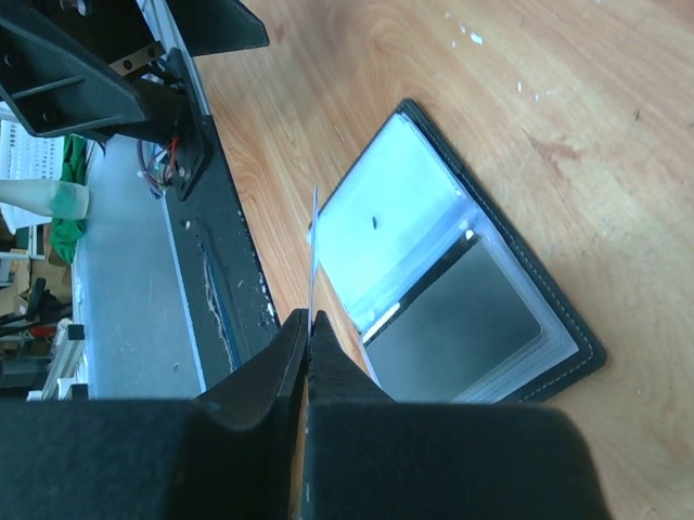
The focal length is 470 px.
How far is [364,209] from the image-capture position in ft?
0.829

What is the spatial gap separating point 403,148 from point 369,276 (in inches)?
2.68

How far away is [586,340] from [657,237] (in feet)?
0.138

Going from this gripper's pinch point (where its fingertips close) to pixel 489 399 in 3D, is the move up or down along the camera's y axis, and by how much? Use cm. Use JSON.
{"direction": "down", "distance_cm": 3.7}

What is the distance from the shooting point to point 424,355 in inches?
8.38

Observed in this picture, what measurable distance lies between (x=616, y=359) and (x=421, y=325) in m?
0.079

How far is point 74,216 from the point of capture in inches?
32.95

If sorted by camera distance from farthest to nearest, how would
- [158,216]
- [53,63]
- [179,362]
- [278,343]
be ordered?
[158,216], [179,362], [53,63], [278,343]

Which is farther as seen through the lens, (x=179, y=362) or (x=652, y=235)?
(x=179, y=362)

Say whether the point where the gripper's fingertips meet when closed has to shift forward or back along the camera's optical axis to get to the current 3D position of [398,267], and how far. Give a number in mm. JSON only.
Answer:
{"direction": "forward", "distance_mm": 85}

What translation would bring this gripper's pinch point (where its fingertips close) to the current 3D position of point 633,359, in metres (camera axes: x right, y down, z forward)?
(0.109, 0.015, 0.013)

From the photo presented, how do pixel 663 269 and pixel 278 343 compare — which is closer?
pixel 278 343

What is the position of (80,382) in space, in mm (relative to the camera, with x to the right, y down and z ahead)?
(-430, 198, 732)

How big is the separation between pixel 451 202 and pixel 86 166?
3.028ft

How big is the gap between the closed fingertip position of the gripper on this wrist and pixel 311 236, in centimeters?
15.2

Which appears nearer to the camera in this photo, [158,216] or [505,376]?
[505,376]

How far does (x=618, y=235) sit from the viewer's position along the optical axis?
0.169 m

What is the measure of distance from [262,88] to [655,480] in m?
0.353

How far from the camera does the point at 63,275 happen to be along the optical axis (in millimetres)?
3398

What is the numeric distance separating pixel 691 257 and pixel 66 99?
277 mm

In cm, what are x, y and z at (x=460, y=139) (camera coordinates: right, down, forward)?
(5.4, -5.8, 22.5)

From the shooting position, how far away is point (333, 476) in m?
0.030

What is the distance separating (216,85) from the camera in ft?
1.483

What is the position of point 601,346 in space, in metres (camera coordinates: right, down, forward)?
(0.089, 0.030, 0.167)

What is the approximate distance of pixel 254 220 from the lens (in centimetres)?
36.9

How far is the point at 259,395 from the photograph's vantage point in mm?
78

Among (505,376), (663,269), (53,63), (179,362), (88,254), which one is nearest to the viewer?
(663,269)
